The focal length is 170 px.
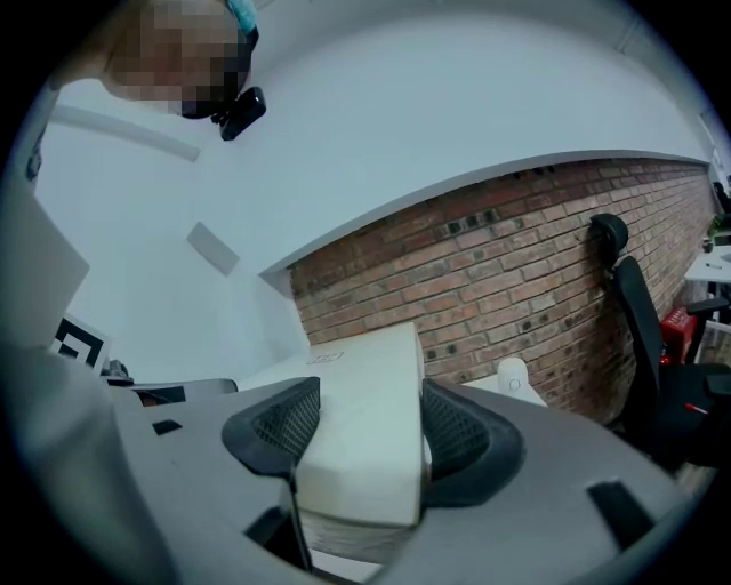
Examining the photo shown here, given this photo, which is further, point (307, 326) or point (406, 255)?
point (307, 326)

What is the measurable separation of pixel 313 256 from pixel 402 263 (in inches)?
16.14

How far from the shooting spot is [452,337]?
2.013 feet

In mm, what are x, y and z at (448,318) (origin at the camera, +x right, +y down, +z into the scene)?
(302, 92, 615)

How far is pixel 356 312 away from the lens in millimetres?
727

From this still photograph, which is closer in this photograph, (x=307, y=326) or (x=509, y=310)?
(x=509, y=310)

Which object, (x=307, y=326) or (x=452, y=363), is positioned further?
(x=307, y=326)

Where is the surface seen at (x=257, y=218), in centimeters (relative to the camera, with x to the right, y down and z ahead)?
(-48.1, -32.6, 64.1)

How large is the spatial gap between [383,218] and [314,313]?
52.3 cm

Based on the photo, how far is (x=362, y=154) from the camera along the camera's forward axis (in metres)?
0.492

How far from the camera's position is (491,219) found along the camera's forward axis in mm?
541

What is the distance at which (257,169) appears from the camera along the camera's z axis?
633mm

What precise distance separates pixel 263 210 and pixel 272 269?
256 mm

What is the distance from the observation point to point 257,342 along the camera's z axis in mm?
619

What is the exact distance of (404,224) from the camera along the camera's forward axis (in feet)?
2.105

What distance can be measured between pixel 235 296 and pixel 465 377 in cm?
104.2

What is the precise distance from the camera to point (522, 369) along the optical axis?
271 millimetres

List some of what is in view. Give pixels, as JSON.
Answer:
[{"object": "board", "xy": [366, 376]}]
